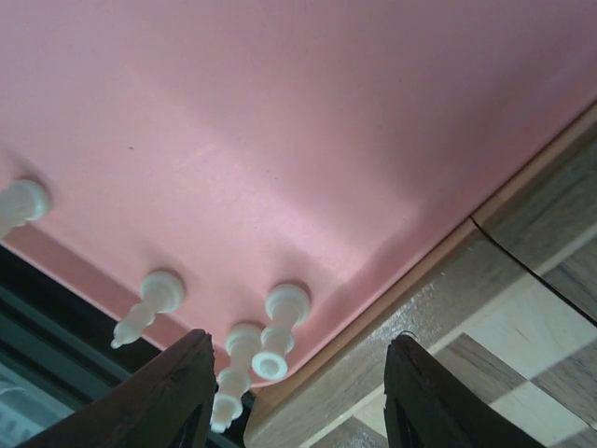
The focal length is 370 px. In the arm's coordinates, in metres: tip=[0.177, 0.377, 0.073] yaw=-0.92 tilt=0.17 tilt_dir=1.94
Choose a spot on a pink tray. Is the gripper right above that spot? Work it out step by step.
Pink tray: at (247, 147)
Where the gripper would land: (326, 256)
Offset right in the picture ≈ -0.030 m
Offset up in the picture ≈ 0.042 m
Picture right, in the arm's axes = (cos(yaw), sin(yaw)) = (cos(-0.92), sin(-0.92)) = (0.606, -0.796)
Picture up, in the arm's axes = (-sin(yaw), cos(yaw)) = (0.796, 0.606)
Move = offset right · picture right + offset up · picture up = -0.030 · (0.606, -0.796) + 0.042 · (0.796, 0.606) = (0.015, 0.049) m
New position = tip + move = (0.177, 0.377) + (0.015, 0.049) = (0.192, 0.426) m
Distance to move = √(0.015² + 0.049²) = 0.051 m
Lined up (within 0.02 m)? 0.051 ≥ 0.02, so no
